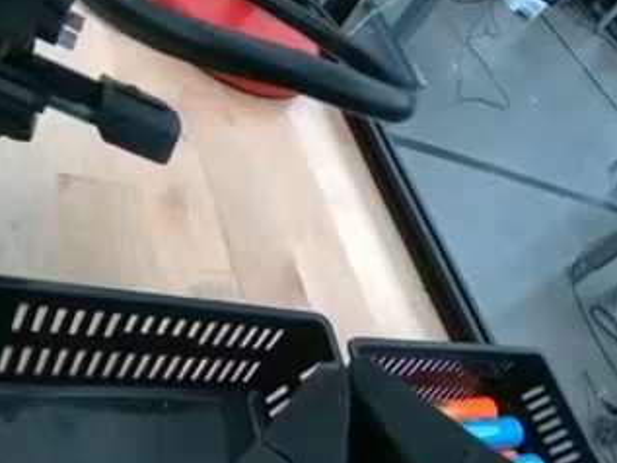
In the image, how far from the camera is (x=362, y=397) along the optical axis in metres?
0.09

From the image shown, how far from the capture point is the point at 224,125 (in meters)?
0.44

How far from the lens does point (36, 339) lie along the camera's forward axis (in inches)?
9.07

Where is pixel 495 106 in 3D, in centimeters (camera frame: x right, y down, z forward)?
(97.8, -65.4, 340.5)

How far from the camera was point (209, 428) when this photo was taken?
10.83 inches

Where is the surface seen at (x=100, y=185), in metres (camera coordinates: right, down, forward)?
(-0.112, -0.024, 0.334)

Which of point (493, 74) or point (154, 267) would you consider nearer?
point (154, 267)

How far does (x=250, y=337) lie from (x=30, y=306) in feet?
0.30

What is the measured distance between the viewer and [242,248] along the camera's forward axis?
36.6cm

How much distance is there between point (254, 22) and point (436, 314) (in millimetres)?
263

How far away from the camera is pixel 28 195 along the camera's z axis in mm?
304

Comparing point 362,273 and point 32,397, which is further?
point 362,273

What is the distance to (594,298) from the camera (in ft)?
8.52

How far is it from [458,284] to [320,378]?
0.36 m

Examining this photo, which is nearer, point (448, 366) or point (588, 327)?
point (448, 366)

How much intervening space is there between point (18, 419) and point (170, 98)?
25.0 cm

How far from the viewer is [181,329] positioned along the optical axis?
0.832 ft
